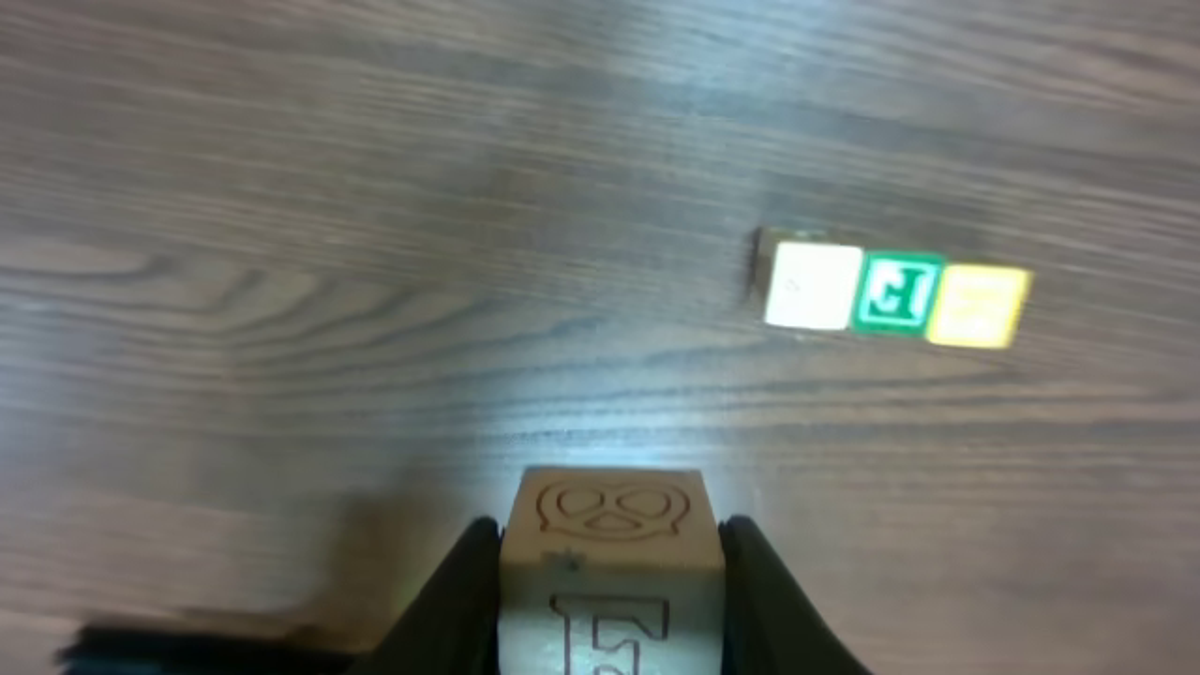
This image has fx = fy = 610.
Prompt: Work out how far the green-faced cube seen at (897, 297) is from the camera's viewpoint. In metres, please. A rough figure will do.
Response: 0.22m

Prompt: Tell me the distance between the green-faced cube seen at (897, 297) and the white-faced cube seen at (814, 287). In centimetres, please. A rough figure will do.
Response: 3cm

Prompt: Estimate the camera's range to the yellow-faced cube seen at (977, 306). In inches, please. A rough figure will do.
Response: 9in

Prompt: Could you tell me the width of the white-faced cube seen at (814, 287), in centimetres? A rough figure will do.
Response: 3cm

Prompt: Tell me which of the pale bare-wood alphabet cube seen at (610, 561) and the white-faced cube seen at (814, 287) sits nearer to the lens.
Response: the pale bare-wood alphabet cube

